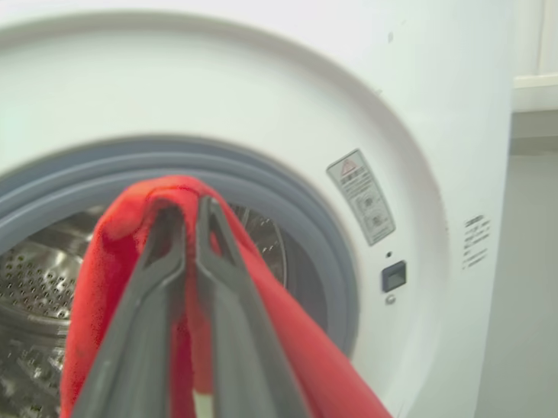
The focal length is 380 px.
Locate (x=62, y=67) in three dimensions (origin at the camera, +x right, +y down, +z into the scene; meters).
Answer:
(-0.097, -0.064, 0.152)

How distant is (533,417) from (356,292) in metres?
0.594

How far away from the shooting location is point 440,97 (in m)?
0.252

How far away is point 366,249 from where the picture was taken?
0.301m

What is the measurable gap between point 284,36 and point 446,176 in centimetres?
15.8

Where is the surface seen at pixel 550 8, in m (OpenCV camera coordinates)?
(0.962, -0.720, 1.475)

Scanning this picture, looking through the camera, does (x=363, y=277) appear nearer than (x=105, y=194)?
No

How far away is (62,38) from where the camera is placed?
14.5 centimetres

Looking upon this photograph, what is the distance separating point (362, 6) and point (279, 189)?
0.110 metres

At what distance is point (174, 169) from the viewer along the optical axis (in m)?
0.197

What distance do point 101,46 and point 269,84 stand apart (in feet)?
0.298

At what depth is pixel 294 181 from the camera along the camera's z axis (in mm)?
245

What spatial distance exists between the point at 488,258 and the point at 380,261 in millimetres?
98

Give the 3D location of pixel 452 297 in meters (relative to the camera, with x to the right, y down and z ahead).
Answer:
(0.137, 0.072, 0.343)

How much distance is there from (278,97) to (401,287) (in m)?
0.204

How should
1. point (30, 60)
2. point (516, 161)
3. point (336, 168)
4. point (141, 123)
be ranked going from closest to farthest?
1. point (30, 60)
2. point (141, 123)
3. point (336, 168)
4. point (516, 161)

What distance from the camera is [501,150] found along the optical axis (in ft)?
0.993

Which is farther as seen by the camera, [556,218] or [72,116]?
[556,218]

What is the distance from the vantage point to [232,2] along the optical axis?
168mm

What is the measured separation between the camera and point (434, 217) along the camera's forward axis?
0.303 meters

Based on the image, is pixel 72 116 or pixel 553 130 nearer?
pixel 72 116

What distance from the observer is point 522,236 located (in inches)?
43.55

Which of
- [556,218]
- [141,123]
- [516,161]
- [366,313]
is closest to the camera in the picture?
[141,123]
